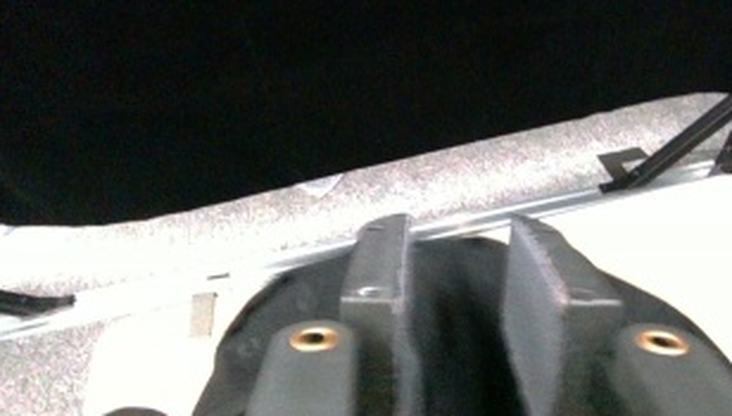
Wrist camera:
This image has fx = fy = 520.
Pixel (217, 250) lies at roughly 1287 mm from the camera.
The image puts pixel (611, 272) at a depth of 413 mm.
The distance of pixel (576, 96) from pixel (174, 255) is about 1025 mm.
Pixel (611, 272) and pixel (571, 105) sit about 853 mm from each other.
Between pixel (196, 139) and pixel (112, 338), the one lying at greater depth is pixel (196, 139).
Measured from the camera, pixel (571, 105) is 1167 mm away.
